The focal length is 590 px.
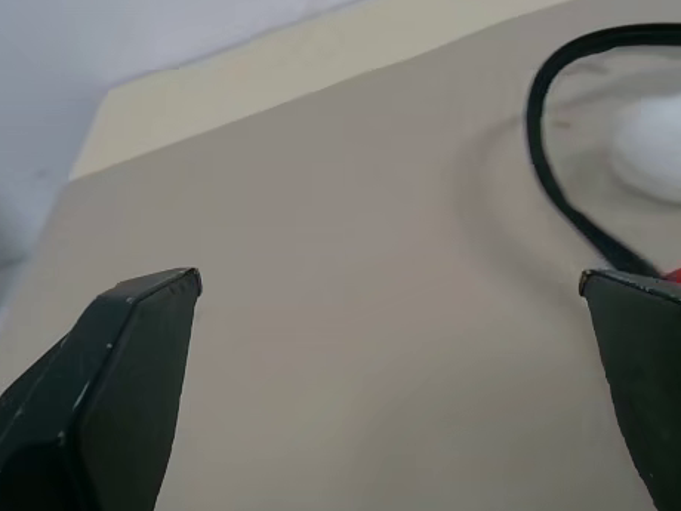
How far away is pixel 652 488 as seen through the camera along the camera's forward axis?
82mm

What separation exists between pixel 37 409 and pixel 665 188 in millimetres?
259

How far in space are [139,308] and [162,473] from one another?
25 mm

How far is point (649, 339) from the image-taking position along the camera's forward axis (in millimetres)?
83

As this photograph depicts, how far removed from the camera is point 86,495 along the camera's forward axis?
0.06 meters

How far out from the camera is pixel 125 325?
0.07 metres

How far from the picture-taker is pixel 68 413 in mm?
60

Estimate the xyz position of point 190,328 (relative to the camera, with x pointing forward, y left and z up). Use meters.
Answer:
(0.100, 0.025, -0.012)

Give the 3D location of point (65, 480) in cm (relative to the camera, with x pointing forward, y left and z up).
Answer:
(6.0, 2.8, -2.3)

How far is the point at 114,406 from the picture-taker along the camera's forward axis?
67mm

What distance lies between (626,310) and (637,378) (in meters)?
0.01

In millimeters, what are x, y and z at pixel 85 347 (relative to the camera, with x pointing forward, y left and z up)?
(68, 29, -11)

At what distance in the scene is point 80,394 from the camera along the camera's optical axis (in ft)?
0.20

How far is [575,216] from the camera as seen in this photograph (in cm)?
21.1

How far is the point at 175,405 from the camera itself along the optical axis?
0.09 m
